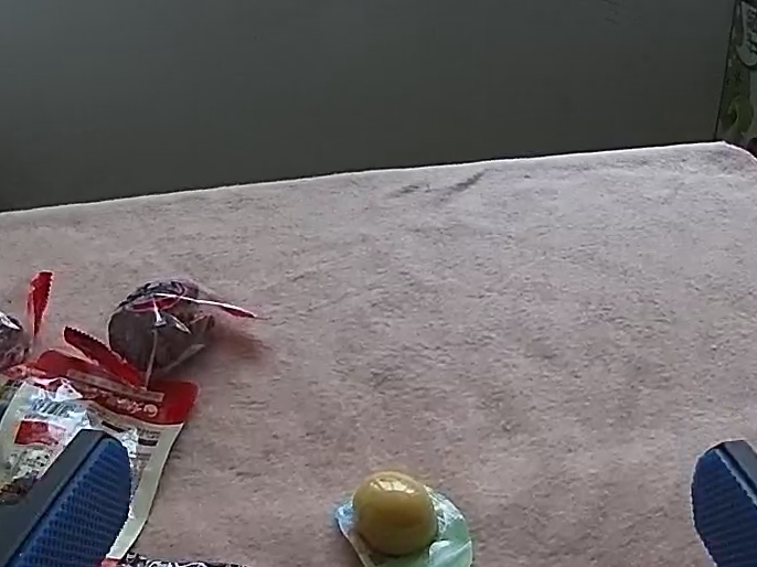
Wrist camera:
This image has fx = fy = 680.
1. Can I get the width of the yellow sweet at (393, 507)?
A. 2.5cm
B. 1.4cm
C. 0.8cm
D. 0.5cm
A.
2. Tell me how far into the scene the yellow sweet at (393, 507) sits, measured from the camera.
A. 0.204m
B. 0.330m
A.
